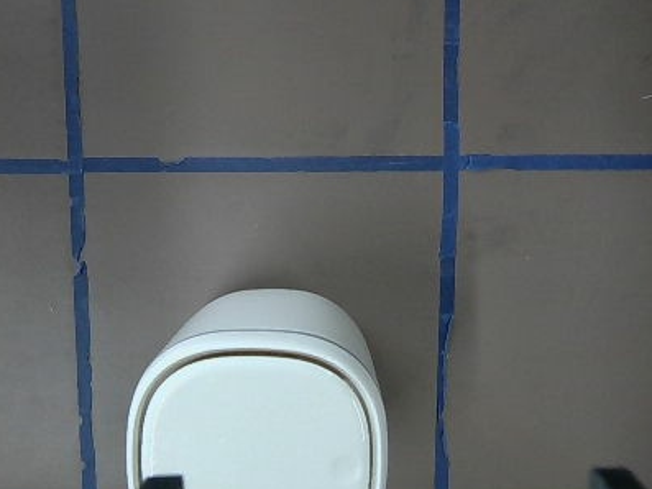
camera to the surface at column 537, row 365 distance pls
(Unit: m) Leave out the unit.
0.514
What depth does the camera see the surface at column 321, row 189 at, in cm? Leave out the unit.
49.3
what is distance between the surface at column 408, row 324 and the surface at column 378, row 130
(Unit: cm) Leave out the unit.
13.1
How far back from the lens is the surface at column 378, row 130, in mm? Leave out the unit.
485
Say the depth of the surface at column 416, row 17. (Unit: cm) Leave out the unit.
47.1
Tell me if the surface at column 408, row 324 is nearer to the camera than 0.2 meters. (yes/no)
no
